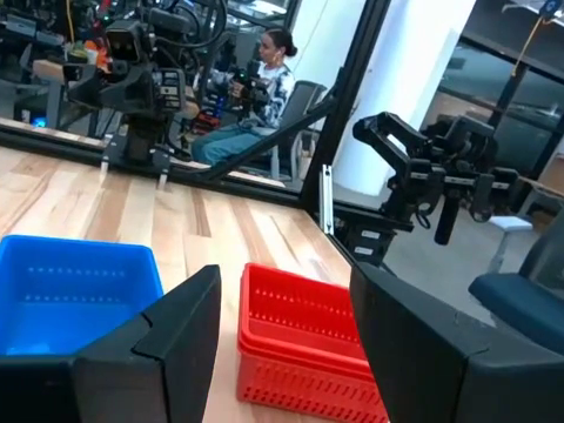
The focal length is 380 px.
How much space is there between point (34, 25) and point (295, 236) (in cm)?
431.5

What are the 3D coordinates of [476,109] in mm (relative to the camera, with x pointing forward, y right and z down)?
(4819, 2345, -1233)

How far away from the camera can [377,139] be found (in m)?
0.819

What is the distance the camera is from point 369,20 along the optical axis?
2.346 ft

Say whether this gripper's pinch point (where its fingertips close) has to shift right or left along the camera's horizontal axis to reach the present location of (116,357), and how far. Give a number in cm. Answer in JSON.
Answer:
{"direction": "left", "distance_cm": 2.6}

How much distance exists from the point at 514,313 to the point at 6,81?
16.681 ft

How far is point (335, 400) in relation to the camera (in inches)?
11.61

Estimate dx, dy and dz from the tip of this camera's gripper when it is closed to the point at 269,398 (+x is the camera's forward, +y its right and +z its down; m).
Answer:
(0.186, -0.011, 0.127)

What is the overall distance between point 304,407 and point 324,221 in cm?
48.3

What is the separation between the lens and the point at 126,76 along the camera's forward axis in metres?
0.524

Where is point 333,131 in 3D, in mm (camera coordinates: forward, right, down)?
(788, 102, -164)

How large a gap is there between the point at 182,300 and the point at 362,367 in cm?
23.7

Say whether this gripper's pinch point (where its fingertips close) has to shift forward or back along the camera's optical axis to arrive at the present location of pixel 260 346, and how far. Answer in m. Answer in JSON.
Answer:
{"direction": "forward", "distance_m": 0.160}

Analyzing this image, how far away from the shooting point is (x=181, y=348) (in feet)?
0.215

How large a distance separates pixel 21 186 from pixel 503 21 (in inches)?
212.51

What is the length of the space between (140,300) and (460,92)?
17.136 feet

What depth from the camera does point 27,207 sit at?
45.9 centimetres

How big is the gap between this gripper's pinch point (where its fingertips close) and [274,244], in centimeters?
49.7

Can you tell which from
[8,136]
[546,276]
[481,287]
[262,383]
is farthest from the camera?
[546,276]

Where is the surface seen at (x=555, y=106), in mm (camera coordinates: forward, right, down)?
(4792, 3234, -1251)

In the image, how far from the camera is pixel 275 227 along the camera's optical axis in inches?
26.78

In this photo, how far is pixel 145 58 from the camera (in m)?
0.525

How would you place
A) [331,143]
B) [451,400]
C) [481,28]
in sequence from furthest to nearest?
1. [481,28]
2. [331,143]
3. [451,400]

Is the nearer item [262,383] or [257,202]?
[262,383]

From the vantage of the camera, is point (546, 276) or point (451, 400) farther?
point (546, 276)

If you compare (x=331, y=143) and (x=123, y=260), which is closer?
(x=123, y=260)

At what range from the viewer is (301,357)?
0.903 feet
